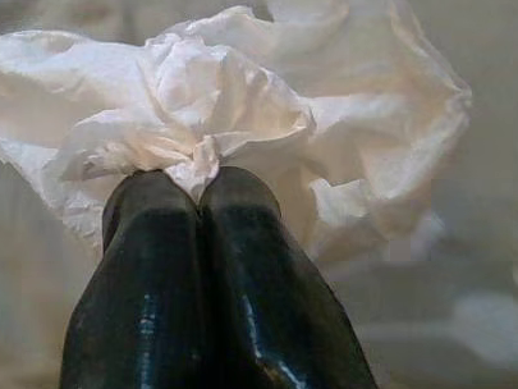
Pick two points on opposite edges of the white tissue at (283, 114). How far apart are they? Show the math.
Actual span ~ 10.0 cm
Opposite edges: (31, 184), (449, 69)
Span in pixels = sqrt((449 - 31)**2 + (184 - 69)**2) = 434 px
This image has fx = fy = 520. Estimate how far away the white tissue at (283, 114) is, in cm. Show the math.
Depth = focal length * actual span / span in pixels = 520 * 10.0 / 434 = 12.0 cm
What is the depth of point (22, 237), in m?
0.183
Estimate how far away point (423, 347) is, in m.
0.188
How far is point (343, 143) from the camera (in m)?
0.117
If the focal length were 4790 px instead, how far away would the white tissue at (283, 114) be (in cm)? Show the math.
Depth = focal length * actual span / span in pixels = 4790 * 10.0 / 434 = 110.4 cm
